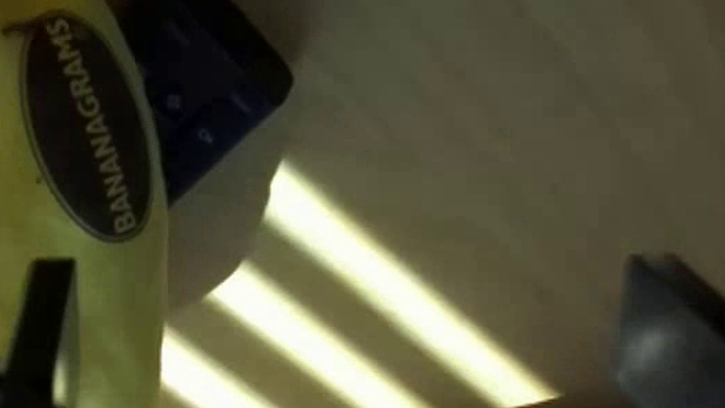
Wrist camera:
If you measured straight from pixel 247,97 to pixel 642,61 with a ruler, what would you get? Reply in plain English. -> Somewhere around 4.7 inches.
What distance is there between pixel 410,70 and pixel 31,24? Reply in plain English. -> About 4.7 inches.
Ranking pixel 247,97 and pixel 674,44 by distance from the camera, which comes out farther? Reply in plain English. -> Pixel 674,44.
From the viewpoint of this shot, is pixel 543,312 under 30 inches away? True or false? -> true
